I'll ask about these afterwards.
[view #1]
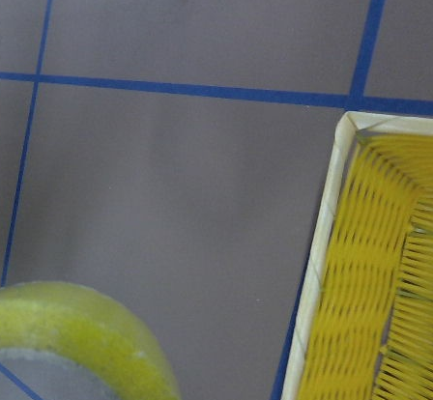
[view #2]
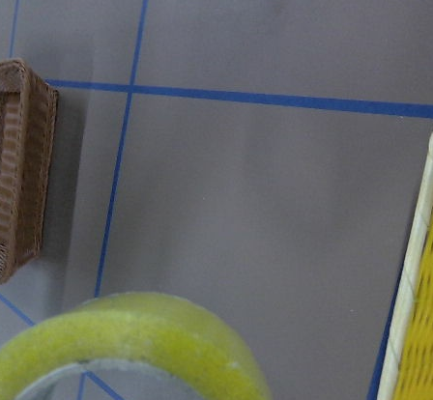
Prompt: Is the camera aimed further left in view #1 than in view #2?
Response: No

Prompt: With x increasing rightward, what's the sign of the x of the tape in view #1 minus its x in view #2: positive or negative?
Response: Negative

